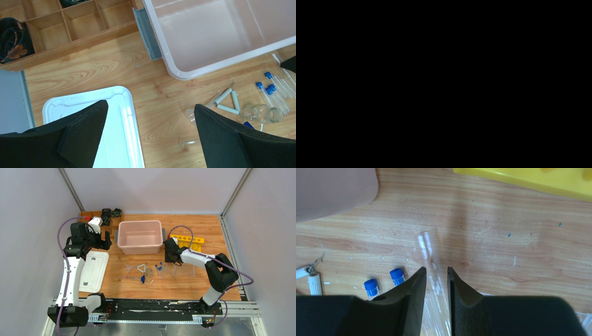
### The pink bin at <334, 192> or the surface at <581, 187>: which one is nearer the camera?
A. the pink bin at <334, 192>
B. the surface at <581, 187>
A

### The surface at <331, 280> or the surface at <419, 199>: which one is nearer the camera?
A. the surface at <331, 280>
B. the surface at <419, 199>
B

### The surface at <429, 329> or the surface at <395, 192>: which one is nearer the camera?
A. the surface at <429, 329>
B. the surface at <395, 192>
B

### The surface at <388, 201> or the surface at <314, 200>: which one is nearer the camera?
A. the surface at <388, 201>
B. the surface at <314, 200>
B

